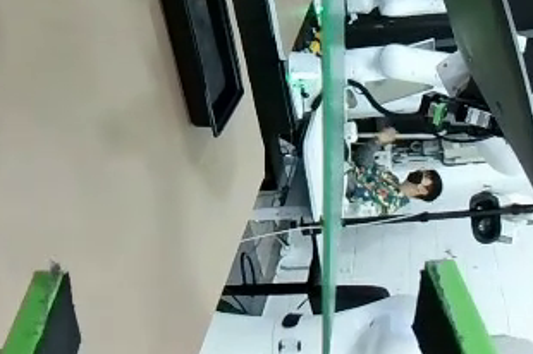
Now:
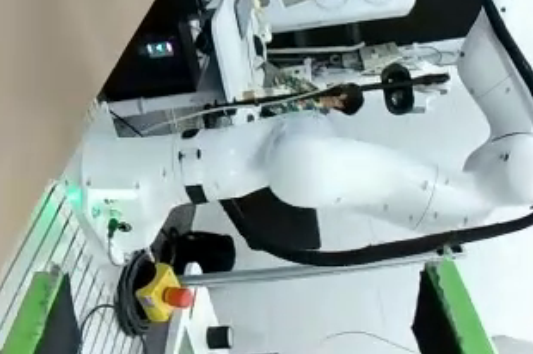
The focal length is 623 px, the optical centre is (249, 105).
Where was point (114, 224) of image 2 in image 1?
out of view
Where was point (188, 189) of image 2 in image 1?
out of view
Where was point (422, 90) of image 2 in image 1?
[510, 219]
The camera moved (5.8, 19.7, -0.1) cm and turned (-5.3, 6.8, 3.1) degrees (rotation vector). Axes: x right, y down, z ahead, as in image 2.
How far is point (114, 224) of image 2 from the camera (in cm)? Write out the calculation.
In image 1: out of view, so can't triangulate
Depth ≈ 90.4 cm
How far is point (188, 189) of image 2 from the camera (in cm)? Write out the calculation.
In image 1: out of view, so can't triangulate
Depth ≈ 91.7 cm
